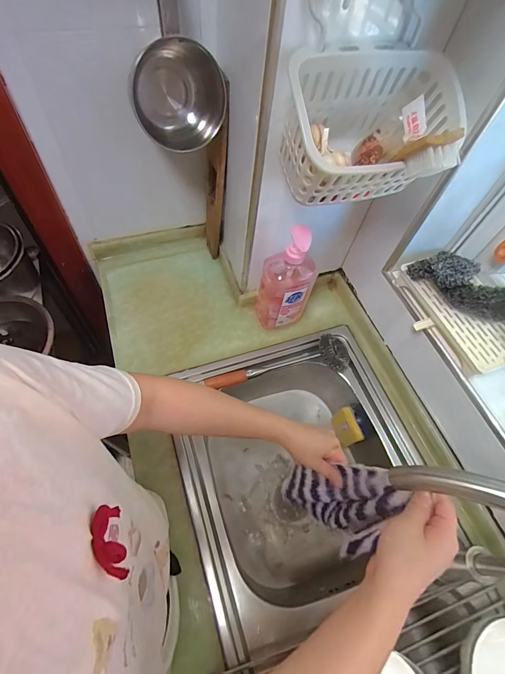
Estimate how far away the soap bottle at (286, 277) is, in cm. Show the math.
Opposite edges: (299, 224), (277, 328)
Physical span parallel to the image plane: about 20.5 cm
Span in the image = sqrt((299 - 277)^2 + (328 - 224)^2) = 106 px
Focal length: about 350 px
Depth = focal length * physical span / span in the image = 350 * 20.5 / 106 = 67.7 cm
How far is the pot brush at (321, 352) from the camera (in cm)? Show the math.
Opposite edges: (203, 381), (351, 361)
Physical span parallel to the image plane: about 30.7 cm
Span in the image = sqrt((351 - 203)^2 + (381 - 361)^2) = 149 px
Depth = focal length * physical span / span in the image = 350 * 30.7 / 149 = 72.1 cm
